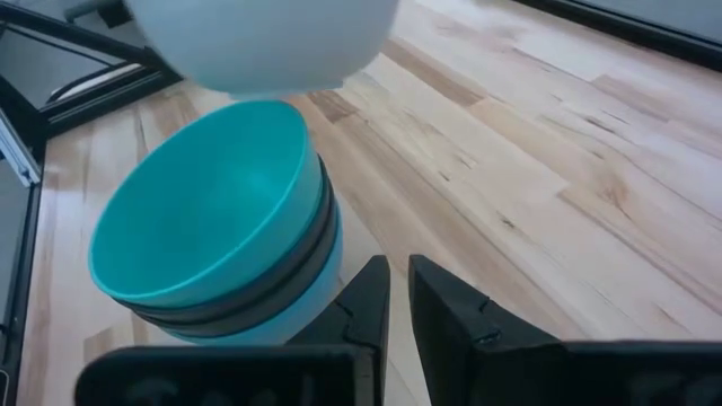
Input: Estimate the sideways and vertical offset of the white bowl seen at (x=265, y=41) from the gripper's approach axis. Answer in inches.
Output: 2.1 inches left; 2.6 inches up
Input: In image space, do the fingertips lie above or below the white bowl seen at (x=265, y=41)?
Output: below
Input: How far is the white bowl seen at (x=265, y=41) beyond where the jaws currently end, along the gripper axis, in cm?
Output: 8.2 centimeters
